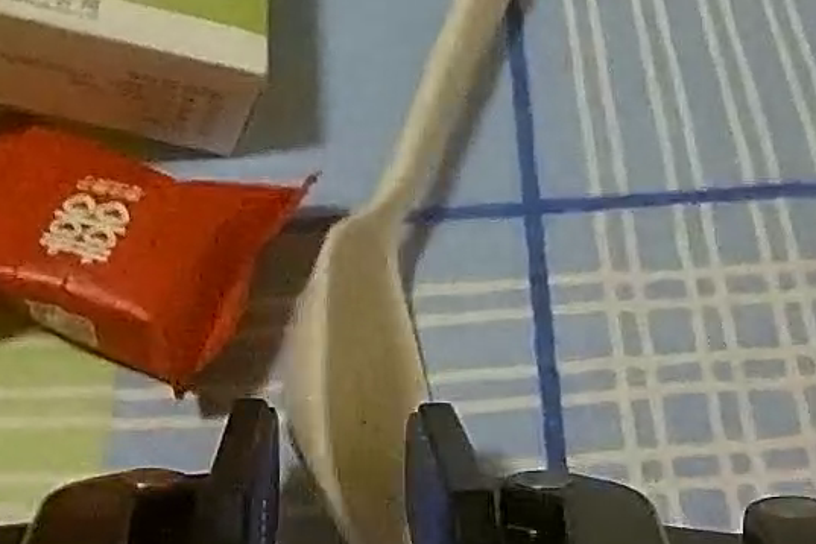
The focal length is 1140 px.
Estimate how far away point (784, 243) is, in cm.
19.8
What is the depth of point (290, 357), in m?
0.178
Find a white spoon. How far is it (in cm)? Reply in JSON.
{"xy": [360, 348], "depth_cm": 18.1}
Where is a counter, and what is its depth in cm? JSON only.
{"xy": [724, 20], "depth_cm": 23.8}
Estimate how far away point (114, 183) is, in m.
0.206
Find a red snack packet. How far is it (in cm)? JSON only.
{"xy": [108, 240], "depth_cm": 19.7}
